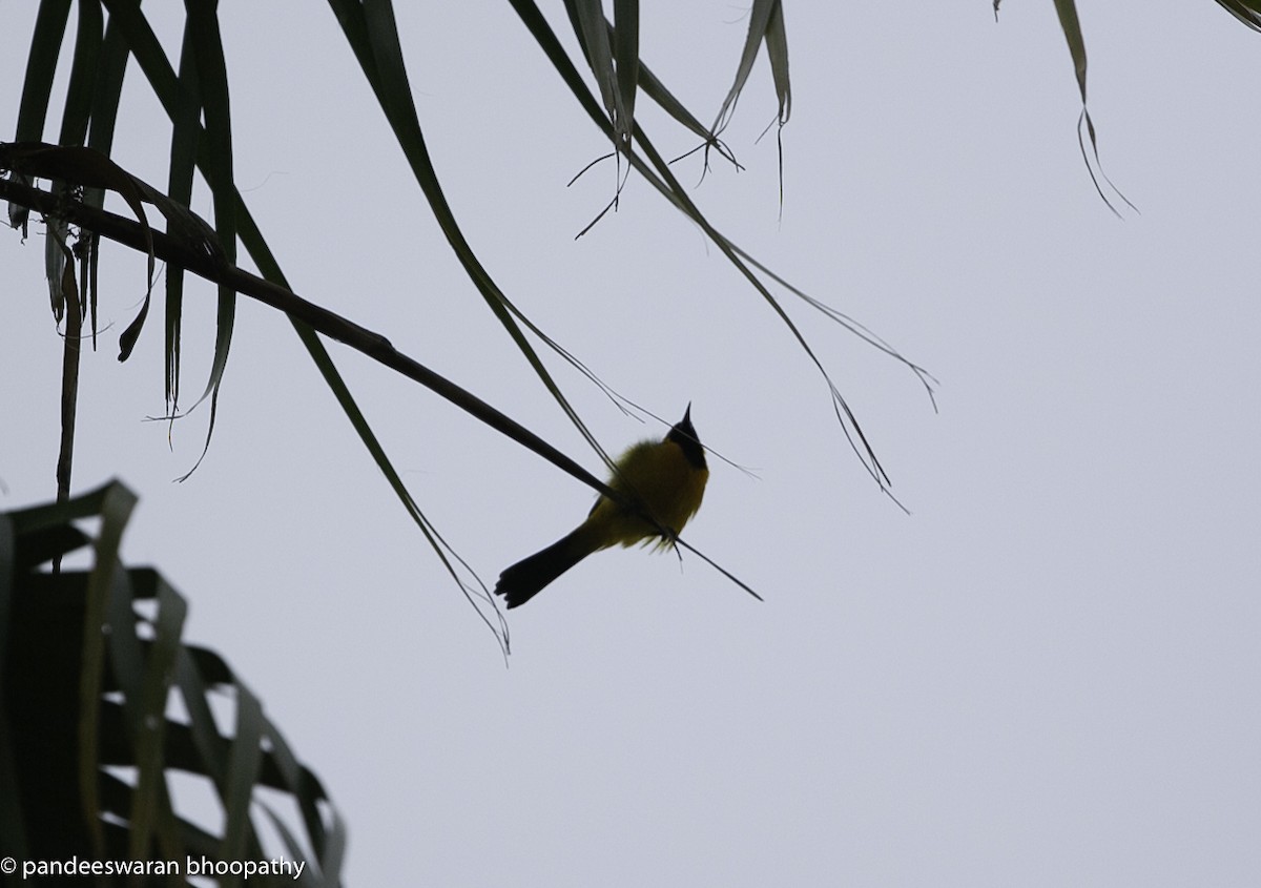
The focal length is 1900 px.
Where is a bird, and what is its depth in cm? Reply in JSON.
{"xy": [623, 522], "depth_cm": 124.1}
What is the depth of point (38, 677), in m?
0.585
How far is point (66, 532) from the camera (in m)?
0.574
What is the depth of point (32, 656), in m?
0.584
